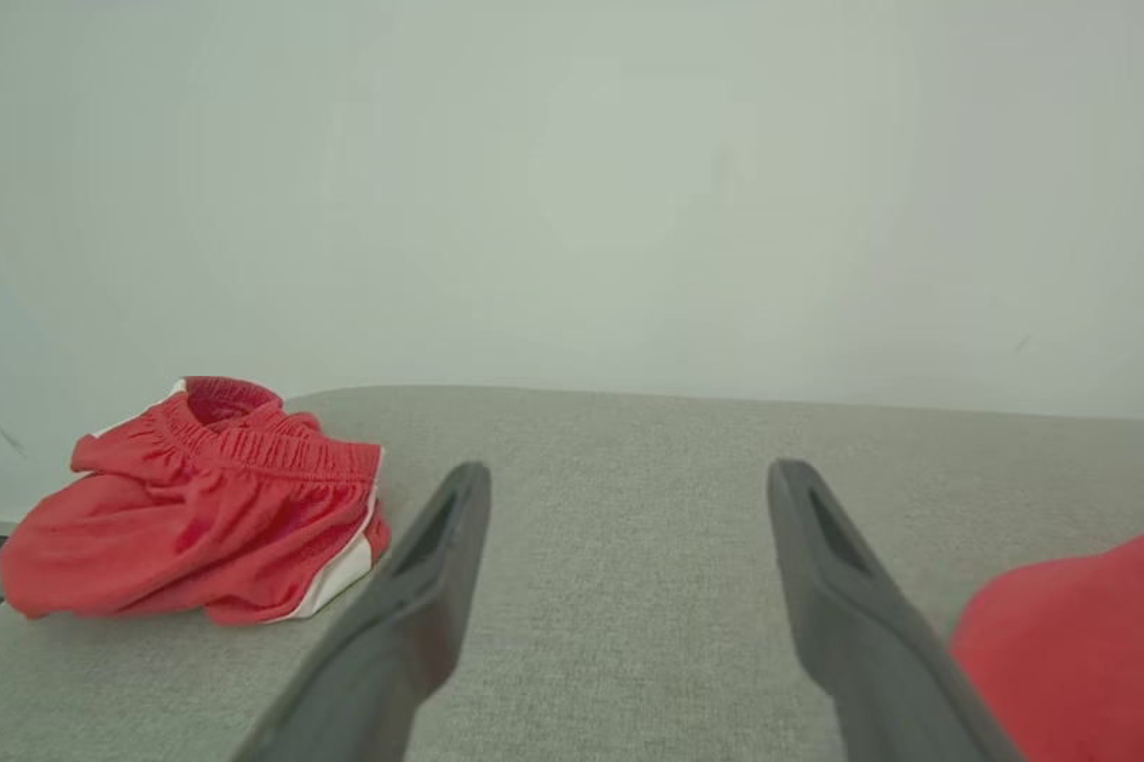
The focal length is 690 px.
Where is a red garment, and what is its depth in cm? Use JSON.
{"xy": [204, 520], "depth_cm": 27.0}
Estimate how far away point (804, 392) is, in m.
0.636
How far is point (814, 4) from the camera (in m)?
0.497
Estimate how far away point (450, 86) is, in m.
0.556
